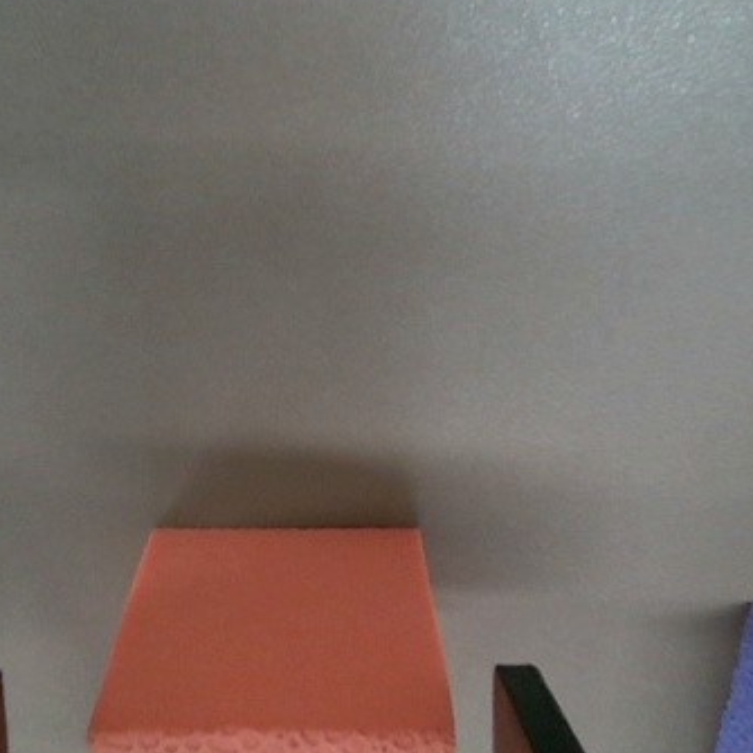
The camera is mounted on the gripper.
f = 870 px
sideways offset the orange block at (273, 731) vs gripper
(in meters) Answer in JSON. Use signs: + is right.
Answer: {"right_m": 0.005}
